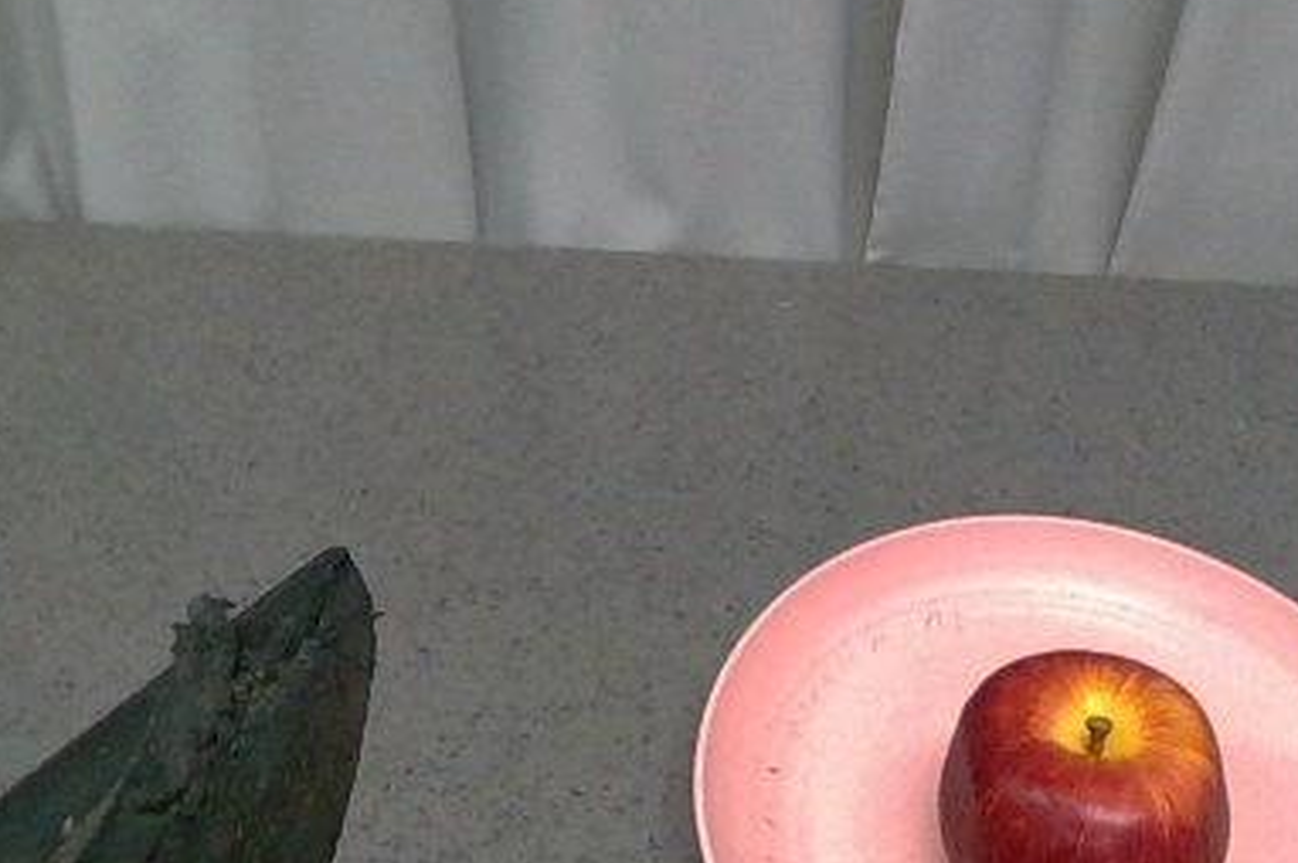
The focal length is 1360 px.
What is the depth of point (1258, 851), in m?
0.409
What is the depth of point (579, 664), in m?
0.467
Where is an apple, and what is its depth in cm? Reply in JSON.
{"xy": [1082, 803], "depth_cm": 33.8}
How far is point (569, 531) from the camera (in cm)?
52.4
